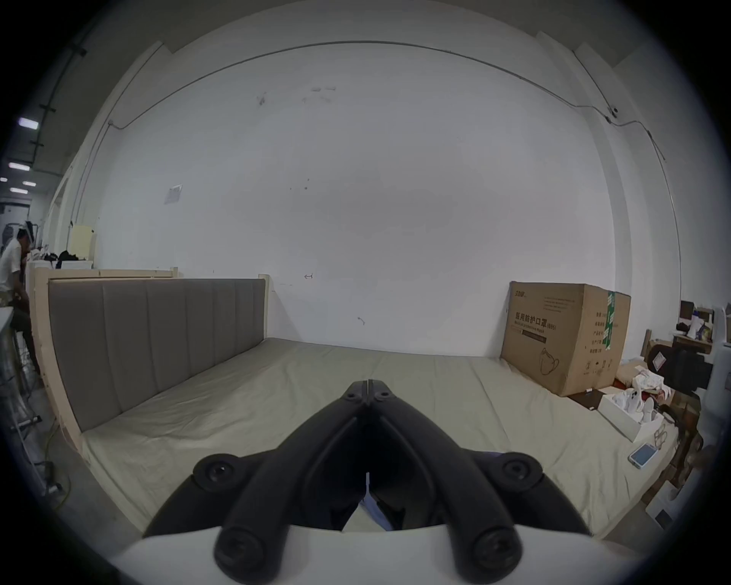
which is nearer, pixel column 542, row 346 or pixel column 401, row 214
The closer one is pixel column 542, row 346.

How far apart are pixel column 401, row 214 and pixel column 319, row 171 in real space, point to point?
About 589 mm.

What depth would a depth sensor at the camera report for pixel column 381, row 192?
About 1190 mm.

Is pixel column 452, row 318 less than 900 mm from the camera?
nope

Can you estimate how far pixel column 452, row 318 is from pixel column 381, row 192?
Around 857 mm.

How much distance separates the camera from pixel column 324, row 308?
It's 1243 mm away.

